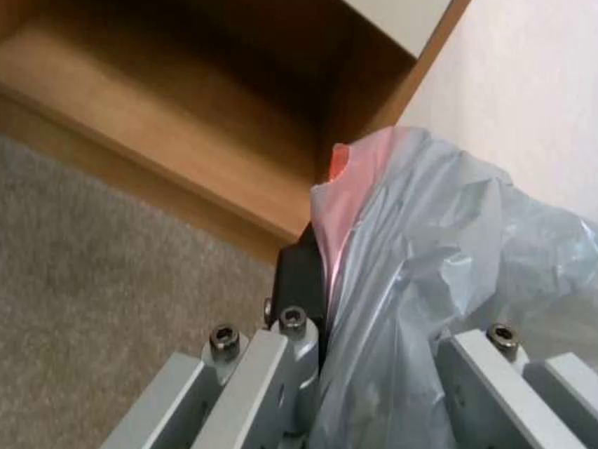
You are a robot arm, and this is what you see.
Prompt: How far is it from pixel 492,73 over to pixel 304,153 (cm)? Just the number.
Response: 37.8

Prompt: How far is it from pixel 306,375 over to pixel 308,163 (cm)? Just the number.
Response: 40.3

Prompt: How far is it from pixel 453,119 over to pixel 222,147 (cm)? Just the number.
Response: 46.1

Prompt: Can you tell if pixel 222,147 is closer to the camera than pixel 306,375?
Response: No

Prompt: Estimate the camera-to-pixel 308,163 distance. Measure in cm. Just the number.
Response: 48.5

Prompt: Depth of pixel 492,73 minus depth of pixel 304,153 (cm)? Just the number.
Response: 11.1

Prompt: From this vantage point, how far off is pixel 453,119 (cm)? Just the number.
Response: 65.5

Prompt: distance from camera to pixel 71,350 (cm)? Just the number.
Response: 31.0

